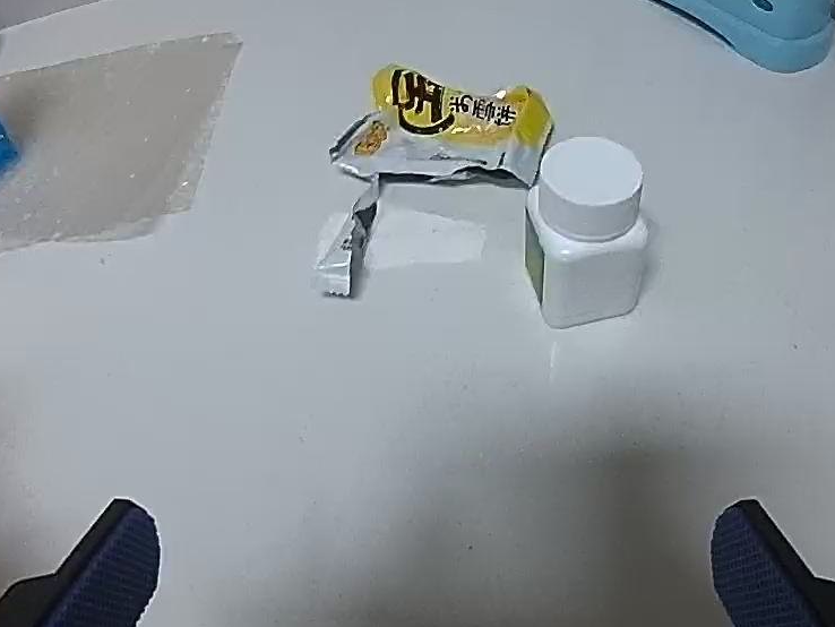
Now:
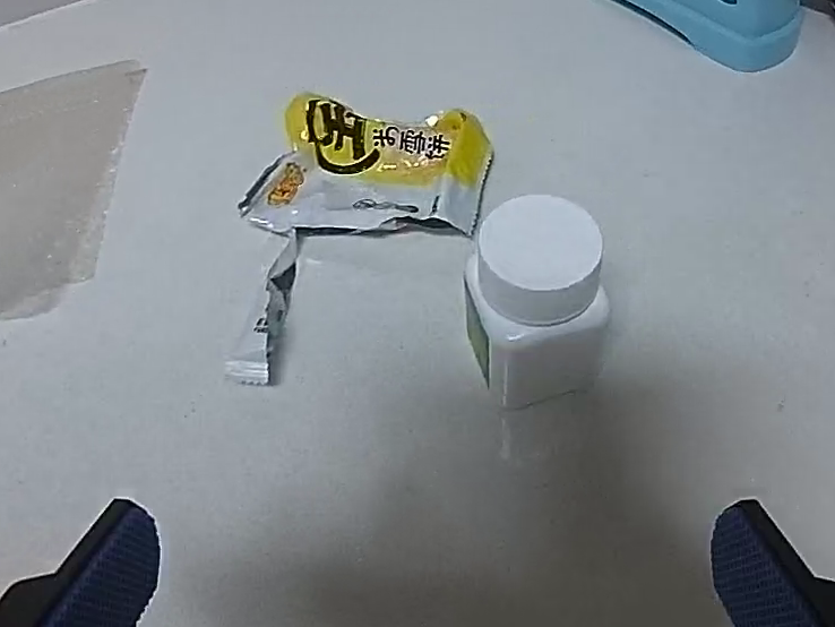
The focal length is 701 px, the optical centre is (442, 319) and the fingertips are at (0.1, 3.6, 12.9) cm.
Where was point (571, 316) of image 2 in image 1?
[616, 235]
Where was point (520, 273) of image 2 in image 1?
[574, 194]
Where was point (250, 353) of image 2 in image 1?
[335, 266]
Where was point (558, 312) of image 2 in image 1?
[605, 231]
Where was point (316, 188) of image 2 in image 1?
[397, 143]
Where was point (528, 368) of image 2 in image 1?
[579, 282]
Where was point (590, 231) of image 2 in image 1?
[633, 165]
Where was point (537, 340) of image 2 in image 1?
[587, 253]
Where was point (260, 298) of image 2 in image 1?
[345, 224]
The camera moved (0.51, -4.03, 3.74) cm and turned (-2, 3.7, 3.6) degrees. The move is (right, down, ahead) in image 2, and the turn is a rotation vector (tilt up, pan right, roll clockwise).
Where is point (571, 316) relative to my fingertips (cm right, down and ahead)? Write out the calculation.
Match in image 1: (616, 235)
Lens distortion: small
With the camera's turn undone = (616, 235) rotated by (2, -3.7, -3.6) degrees = (563, 202)
Parallax in y = 202 - 316 = -114 px
Pixels from centre = 202 - 319 = -117 px
Depth = (focal length · move down - pixels from centre · move ahead) / parallax = (701 · (-4.03) - (-117) · 3.74) / (-114) = (-2825.03 - (-437.58)) / (-114) = -2387.45 / (-114) = 20.9 cm
Right of the camera = (x - centre x) · depth / focal length = (571 - 442) · 20.9 / 701 = 3.8 cm
Down from the camera = (y - centre y) · depth / focal length = (316 - 319) · 20.9 / 701 = -0.1 cm
Offset = (right, down, depth) - fingertips = (3.8, -0.1, 20.9) - (0.1, 3.6, 12.9) = (3.7, -3.7, 8.0) cm
Would closing now pinch that exact spot? no
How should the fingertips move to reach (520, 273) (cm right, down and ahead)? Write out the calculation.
Match in image 1: (574, 194)
Lens distortion: small
With the camera's turn undone = (574, 194) rotated by (2, -3.7, -3.6) degrees = (520, 163)
Parallax in y = 163 - 273 = -110 px
Pixels from centre = 163 - 319 = -156 px
Depth = (focal length · move down - pixels from centre · move ahead) / parallax = (701 · (-4.03) - (-156) · 3.74) / (-110) = (-2825.03 - (-583.44)) / (-110) = -2241.59 / (-110) = 20.4 cm
Right of the camera = (x - centre x) · depth / focal length = (520 - 442) · 20.4 / 701 = 2.3 cm
Down from the camera = (y - centre y) · depth / focal length = (273 - 319) · 20.4 / 701 = -1.3 cm
Offset = (right, down, depth) - fingertips = (2.3, -1.3, 20.4) - (0.1, 3.6, 12.9) = (2.2, -4.9, 7.5) cm
Would closing now pinch that exact spot? no
